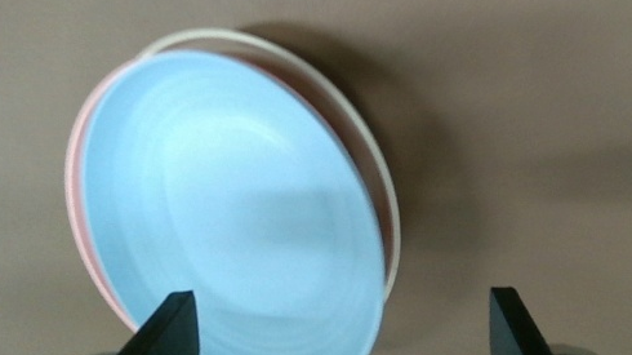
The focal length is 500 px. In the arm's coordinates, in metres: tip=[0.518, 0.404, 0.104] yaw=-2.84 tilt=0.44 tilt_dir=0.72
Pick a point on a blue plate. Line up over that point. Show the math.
Blue plate: pixel (223, 192)
Going straight down, the gripper lands at: (434, 180)
Gap right in the image ≈ -0.107 m
Gap up in the image ≈ -0.011 m
Image right, in the arm's axes = (cos(yaw), sin(yaw)) = (cos(-2.84), sin(-2.84)) = (-0.955, -0.297)
Image up, in the arm's axes = (-sin(yaw), cos(yaw)) = (0.297, -0.955)
Move = gap right × image right + gap up × image up = -0.107 × (-0.955, -0.297) + (-0.011) × (0.297, -0.955) = (0.099, 0.042) m
Goal = tip + move = (0.518, 0.404) + (0.099, 0.042) = (0.617, 0.446) m
Distance to move = √(0.099² + 0.042²) = 0.108 m
Lined up before moving (within 0.02 m)? 0.108 ≥ 0.02, so no
